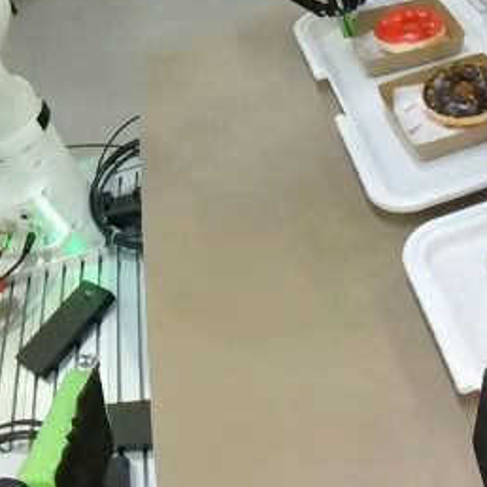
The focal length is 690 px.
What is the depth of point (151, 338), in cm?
65.2
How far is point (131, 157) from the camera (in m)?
1.093
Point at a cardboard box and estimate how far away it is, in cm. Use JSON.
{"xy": [380, 63], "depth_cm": 86.9}
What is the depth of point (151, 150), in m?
0.893
